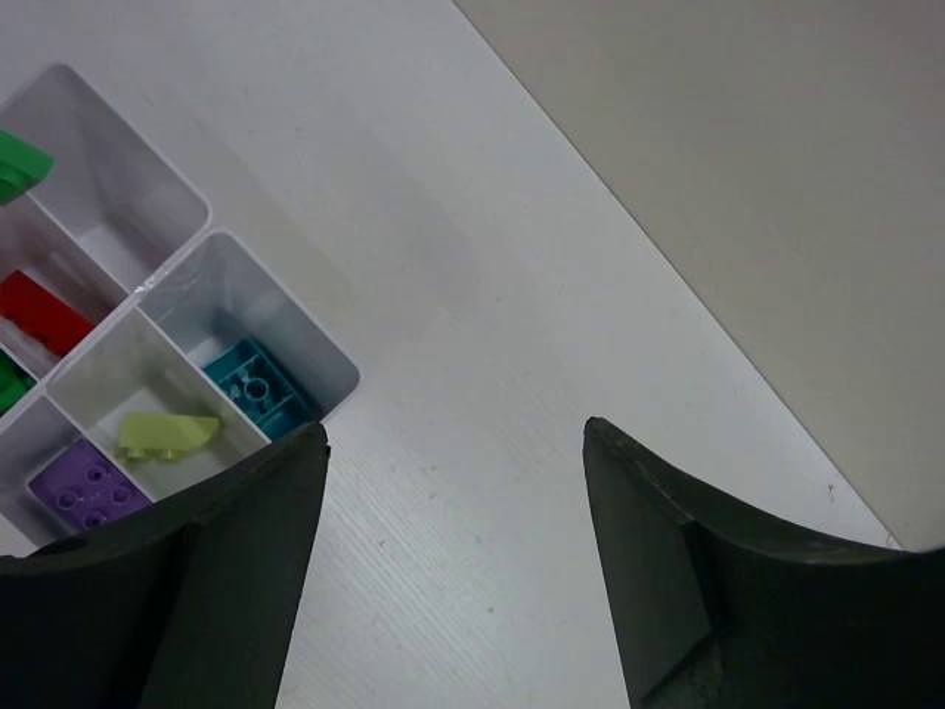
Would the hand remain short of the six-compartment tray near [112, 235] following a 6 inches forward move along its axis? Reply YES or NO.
YES
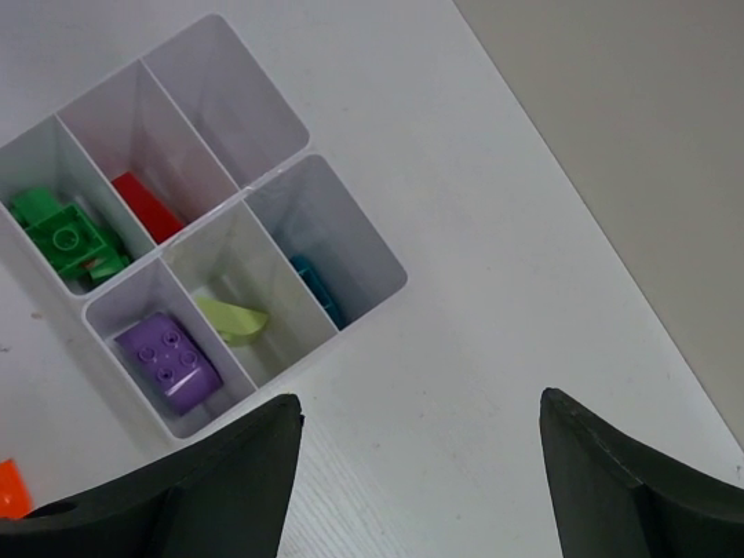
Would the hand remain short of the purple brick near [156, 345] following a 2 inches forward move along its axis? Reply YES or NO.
YES
